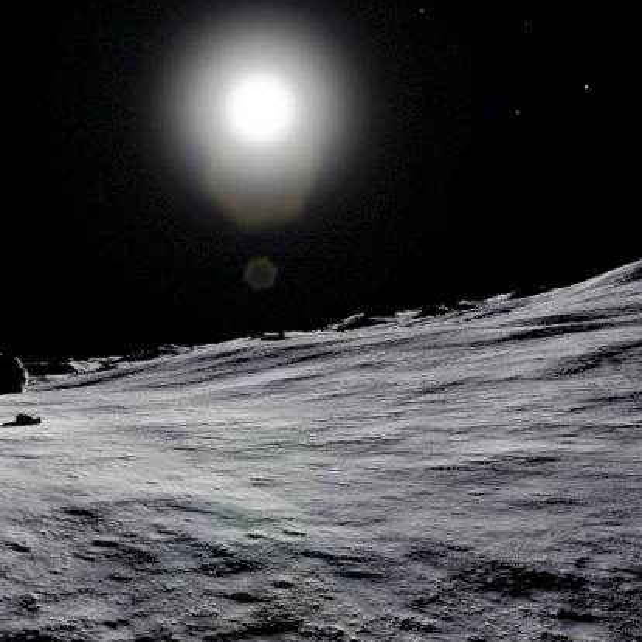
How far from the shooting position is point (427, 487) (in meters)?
15.6

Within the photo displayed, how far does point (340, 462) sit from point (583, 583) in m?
9.68

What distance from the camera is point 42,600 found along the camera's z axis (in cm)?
902

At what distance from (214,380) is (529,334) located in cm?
3990

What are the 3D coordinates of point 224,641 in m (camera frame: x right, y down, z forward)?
(-1.68, 5.46, 8.27)

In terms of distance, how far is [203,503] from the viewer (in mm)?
14414

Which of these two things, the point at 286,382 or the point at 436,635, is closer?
the point at 436,635

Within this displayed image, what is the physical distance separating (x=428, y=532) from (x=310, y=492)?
4.24 m

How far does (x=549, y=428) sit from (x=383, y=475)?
830 cm

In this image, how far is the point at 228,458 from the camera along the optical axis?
19888 millimetres

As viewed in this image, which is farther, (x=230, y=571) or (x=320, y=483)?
(x=320, y=483)

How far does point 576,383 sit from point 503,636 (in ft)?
81.4

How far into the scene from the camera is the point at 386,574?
10.6 meters

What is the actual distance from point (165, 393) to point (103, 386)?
22956 mm

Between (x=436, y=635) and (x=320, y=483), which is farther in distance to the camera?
(x=320, y=483)

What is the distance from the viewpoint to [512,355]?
45.7 m

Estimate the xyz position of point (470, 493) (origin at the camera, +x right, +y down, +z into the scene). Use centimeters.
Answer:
(418, 503, 1496)

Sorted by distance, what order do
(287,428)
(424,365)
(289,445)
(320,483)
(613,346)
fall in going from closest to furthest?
1. (320,483)
2. (289,445)
3. (287,428)
4. (613,346)
5. (424,365)

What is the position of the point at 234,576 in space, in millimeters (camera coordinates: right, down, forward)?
(-1874, 5433, 10352)

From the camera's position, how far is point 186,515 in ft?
44.1

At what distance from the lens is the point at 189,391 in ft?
188

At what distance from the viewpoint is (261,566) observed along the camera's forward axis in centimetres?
1077

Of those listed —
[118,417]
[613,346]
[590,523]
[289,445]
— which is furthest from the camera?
[613,346]
